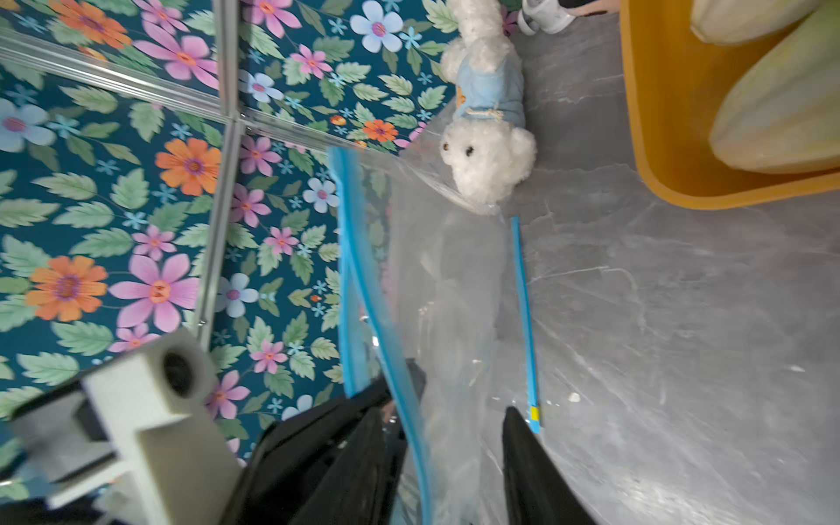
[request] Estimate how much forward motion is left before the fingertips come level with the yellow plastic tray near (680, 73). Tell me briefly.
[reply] 240 millimetres ahead.
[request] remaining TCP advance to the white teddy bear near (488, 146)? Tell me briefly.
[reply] 329 millimetres along the approach axis.
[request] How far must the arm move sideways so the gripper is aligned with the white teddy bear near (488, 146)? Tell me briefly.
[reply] From here, 66 millimetres right.
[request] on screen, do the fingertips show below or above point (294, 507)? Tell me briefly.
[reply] In the picture, the fingertips are above point (294, 507).
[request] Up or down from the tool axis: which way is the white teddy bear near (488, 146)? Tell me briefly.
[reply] It's up in the gripper's frame.
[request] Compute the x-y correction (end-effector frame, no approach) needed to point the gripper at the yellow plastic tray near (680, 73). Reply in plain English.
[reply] Needs 217 millimetres right and 107 millimetres up to point at the yellow plastic tray near (680, 73).
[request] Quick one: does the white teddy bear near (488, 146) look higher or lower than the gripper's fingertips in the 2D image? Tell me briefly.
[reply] The white teddy bear near (488, 146) is higher in the 2D image.
